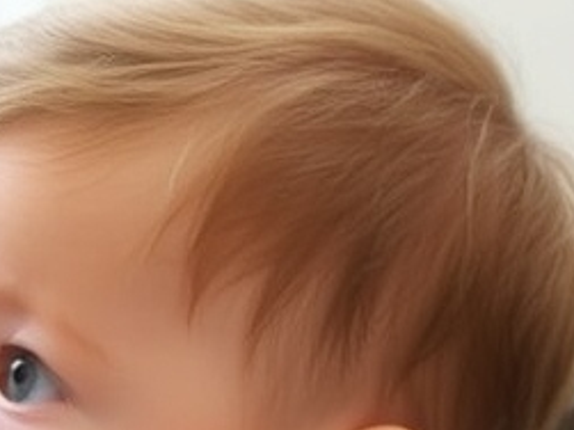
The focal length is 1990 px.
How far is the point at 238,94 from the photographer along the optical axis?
0.62 m

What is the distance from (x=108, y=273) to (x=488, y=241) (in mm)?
124

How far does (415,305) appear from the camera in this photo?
0.63 m

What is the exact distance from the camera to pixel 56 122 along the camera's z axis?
0.62 meters

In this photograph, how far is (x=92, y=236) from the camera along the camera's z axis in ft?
1.99

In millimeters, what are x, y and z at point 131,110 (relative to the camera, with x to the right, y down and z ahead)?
(-48, -32, 618)

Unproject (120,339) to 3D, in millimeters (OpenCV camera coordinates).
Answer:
(-51, 38, 607)

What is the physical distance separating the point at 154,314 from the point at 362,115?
0.09 metres

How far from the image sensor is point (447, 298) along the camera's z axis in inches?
25.0

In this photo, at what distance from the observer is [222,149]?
0.61 metres

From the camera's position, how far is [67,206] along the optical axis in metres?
0.61

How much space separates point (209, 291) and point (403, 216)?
7 cm

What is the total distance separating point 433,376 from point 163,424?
0.30 ft

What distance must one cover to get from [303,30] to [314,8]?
0.9 inches

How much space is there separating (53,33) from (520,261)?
17cm

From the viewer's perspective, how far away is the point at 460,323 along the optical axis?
25.2 inches

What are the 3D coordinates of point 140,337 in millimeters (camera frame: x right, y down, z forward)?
(-45, 37, 607)

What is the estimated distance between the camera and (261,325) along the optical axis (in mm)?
609
